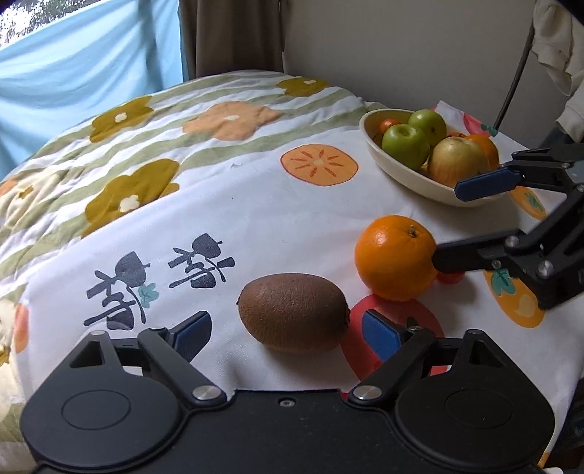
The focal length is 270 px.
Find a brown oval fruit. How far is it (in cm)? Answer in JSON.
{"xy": [291, 311], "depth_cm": 13.3}
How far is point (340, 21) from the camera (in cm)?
83.0
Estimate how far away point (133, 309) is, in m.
0.17
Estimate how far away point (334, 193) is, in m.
0.25
